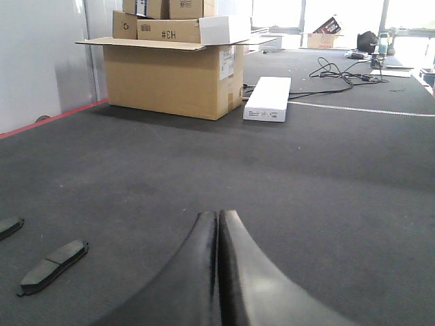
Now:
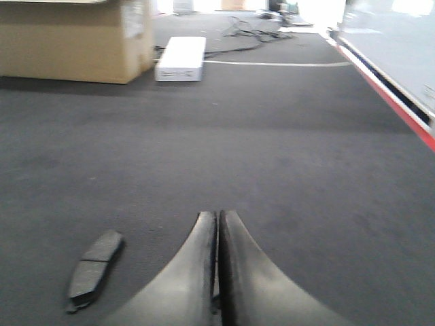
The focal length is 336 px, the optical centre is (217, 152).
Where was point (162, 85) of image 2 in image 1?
[248, 124]
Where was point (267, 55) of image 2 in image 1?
[356, 99]
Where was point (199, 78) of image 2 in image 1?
[284, 119]
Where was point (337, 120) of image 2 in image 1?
[432, 180]
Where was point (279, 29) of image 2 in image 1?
[370, 72]
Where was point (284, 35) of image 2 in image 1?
[376, 79]
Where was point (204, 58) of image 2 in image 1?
[290, 99]
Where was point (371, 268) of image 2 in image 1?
out of view
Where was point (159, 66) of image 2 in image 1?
[247, 105]
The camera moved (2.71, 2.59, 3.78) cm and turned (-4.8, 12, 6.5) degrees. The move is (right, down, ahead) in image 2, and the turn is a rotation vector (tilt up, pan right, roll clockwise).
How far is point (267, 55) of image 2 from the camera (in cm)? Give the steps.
In image 1: (356, 99)
Lens distortion: small
Corrected for the turn = (356, 99) rotated by (4.8, -12, -6.5) degrees = (273, 63)
Shift in y = 63 − 55 = 8 px, too small to triangulate
Estimated depth ≈ 142.0 cm
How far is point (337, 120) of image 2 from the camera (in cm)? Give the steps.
In image 1: (432, 180)
Lens distortion: small
Corrected for the turn = (432, 180) rotated by (4.8, -12, -6.5) degrees = (343, 132)
Shift in y = 132 − 120 = 12 px
Pixels from centre = 132 − 152 = -20 px
Depth = (focal length × move down − pixels from centre × move ahead) / shift = (336 × 2.59 − (-20) × 3.78) / 12 = (870.24 − (-75.6)) / 12 = 945.84 / 12 = 78.8 cm
